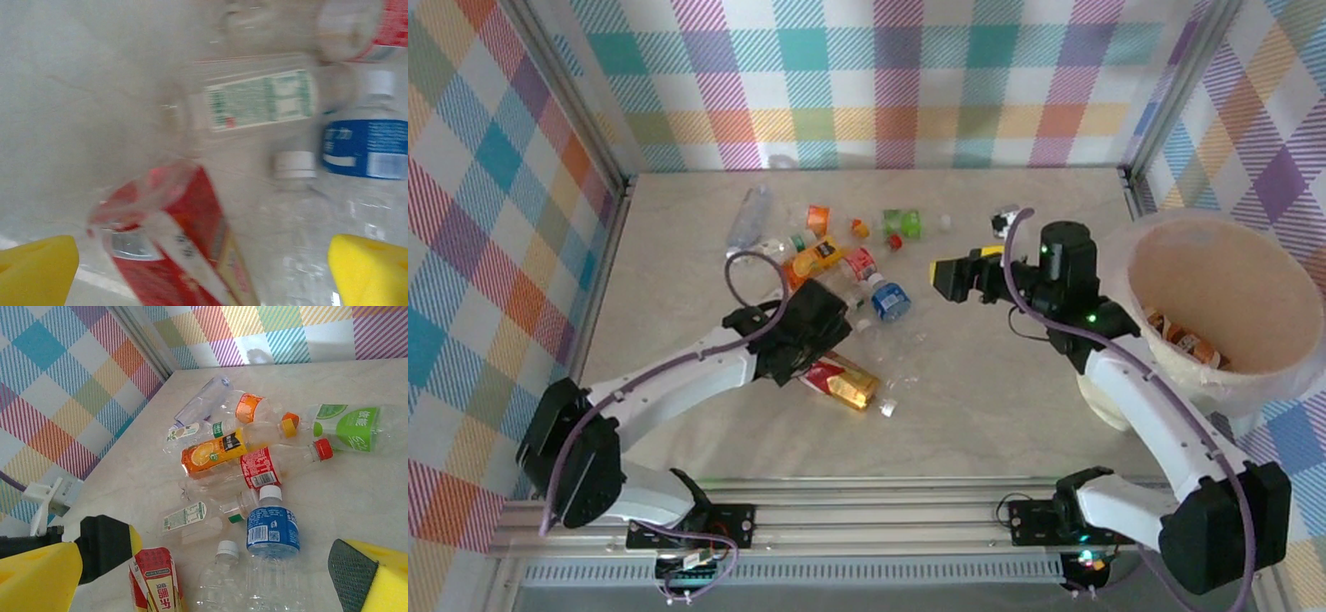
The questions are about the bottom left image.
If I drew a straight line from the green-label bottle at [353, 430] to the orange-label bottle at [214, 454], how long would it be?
Around 211 mm.
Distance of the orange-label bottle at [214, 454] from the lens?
About 436 mm.
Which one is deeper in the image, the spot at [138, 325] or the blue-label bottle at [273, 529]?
The spot at [138, 325] is the farther one.
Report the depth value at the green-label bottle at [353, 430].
330 mm or so.
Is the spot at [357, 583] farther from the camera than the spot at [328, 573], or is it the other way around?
The spot at [328, 573] is farther.
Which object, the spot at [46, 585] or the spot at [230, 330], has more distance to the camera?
The spot at [230, 330], by depth.
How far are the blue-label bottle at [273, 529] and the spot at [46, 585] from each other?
Around 262 mm.
